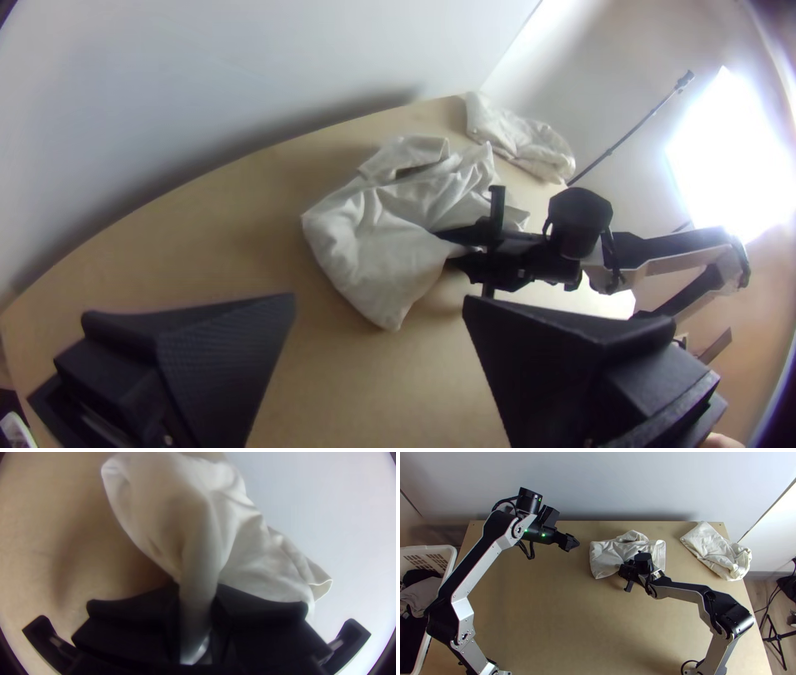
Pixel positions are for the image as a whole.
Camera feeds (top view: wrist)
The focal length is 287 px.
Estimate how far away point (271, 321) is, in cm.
8.5
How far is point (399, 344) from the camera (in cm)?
32.7
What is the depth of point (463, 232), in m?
0.36
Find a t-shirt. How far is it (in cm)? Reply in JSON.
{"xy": [383, 232], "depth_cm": 35.6}
